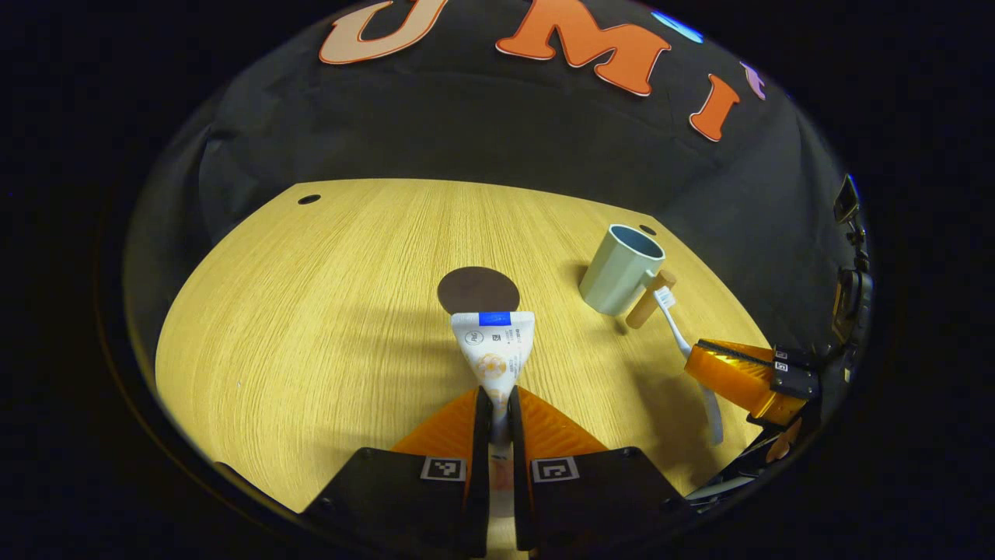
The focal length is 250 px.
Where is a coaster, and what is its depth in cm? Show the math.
Location: (478, 288)
Endpoints: (437, 291), (517, 287)
Apparent span = sqrt((517 - 437)^2 + (291 - 287)^2) = 80 px
Actual span ≈ 9.1 cm
Depth = focal length * actual span / apparent span = 250 * 9.1 / 80 = 28.4 cm
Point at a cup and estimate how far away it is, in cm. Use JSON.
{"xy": [619, 268], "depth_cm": 24.0}
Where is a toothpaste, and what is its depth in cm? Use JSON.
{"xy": [494, 350], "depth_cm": 12.4}
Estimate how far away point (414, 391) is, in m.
0.173
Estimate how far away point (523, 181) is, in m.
0.559
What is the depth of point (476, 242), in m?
0.348
